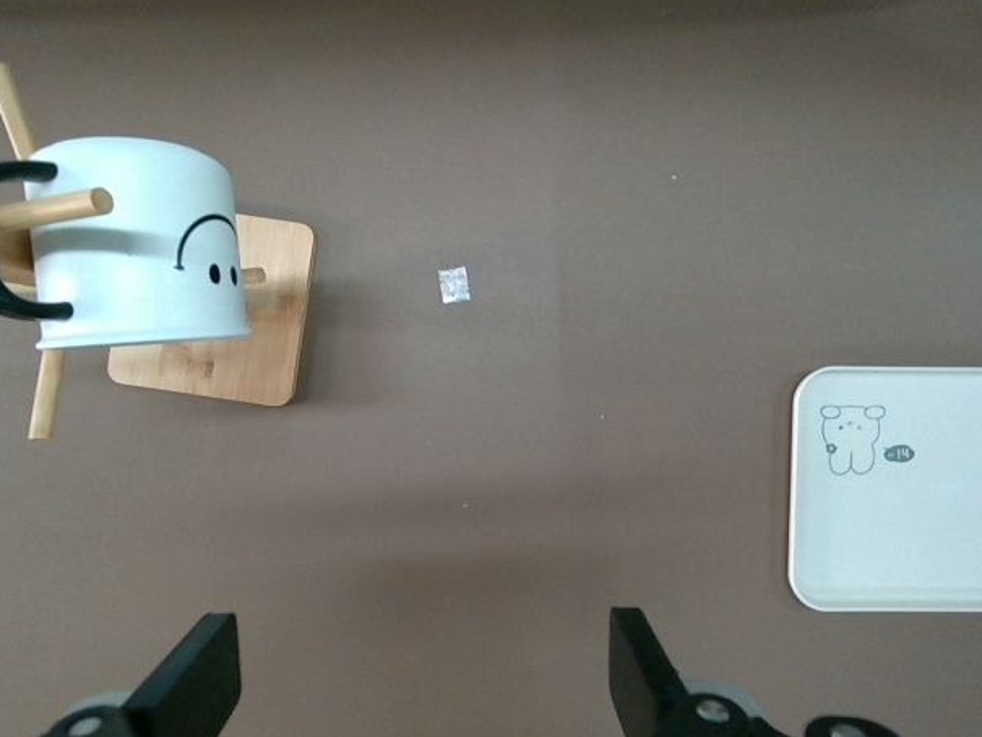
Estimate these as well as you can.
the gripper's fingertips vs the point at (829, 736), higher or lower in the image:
higher
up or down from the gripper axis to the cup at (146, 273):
up
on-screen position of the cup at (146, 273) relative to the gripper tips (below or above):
above
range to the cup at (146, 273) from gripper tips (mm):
199
